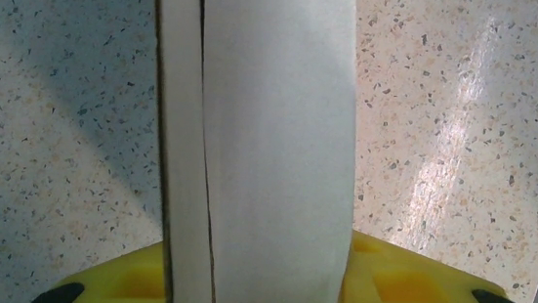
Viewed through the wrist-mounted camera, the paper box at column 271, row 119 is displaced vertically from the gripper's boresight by 4.1 cm up.
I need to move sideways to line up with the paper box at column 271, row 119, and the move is 0.1 cm to the left.
